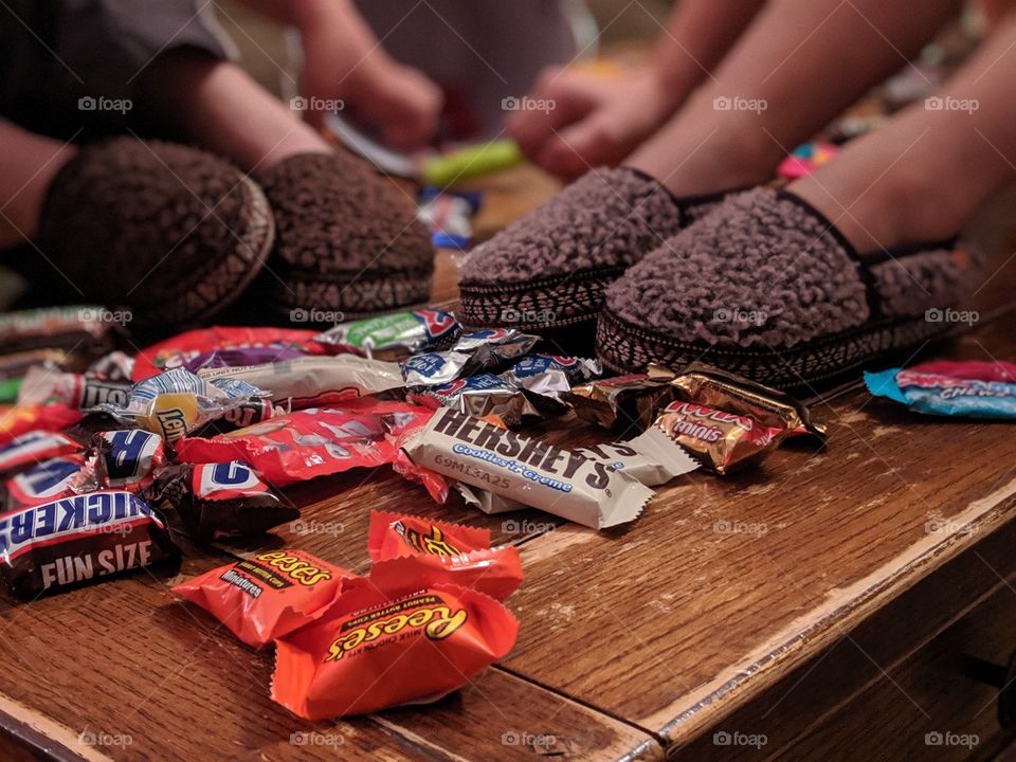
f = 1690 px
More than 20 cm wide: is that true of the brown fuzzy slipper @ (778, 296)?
no
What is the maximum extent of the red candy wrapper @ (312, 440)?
11.3 cm
